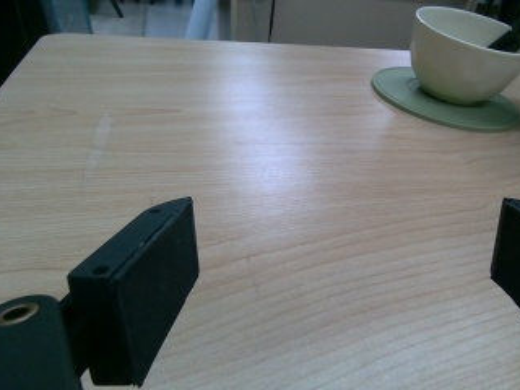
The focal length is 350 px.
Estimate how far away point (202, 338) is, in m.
0.14
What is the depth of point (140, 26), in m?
2.55
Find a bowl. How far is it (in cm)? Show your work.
Position in the image: (465, 72)
Edge pixels: (412, 41), (517, 75)
Span in the image = √((517 - 412)² + (75 - 41)²) = 110 px
Real span ≈ 10.5 cm
Depth = focal length × real span / span in the image = 350 × 10.5 / 110 = 33.4 cm
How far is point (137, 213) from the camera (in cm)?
18.5
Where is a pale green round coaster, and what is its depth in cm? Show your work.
Position in the image: (494, 116)
Edge pixels: (372, 80), (517, 123)
Span in the image = √((517 - 372)² + (123 - 80)²) = 151 px
Real span ≈ 15.3 cm
Depth = focal length × real span / span in the image = 350 × 15.3 / 151 = 35.5 cm
